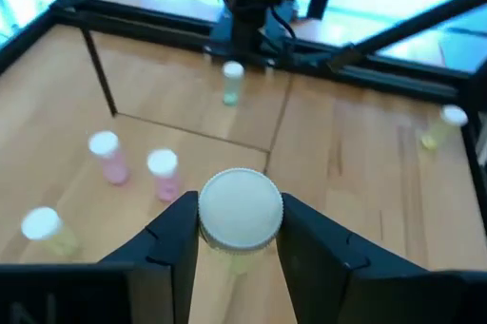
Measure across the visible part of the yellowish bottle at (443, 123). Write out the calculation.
True size: about 6.5 cm
Opposite edges: (422, 142), (461, 109)
Apparent size = sqrt((461 - 422)^2 + (142 - 109)^2) = 51 px
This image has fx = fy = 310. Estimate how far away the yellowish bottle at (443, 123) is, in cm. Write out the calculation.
Depth = focal length * true size / apparent size = 310 * 6.5 / 51 = 39.5 cm
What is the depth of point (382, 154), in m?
0.427
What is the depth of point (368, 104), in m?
0.484
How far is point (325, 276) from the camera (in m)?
0.067
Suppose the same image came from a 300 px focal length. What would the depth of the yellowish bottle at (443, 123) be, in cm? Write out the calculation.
Depth = focal length * true size / apparent size = 300 * 6.5 / 51 = 38.2 cm
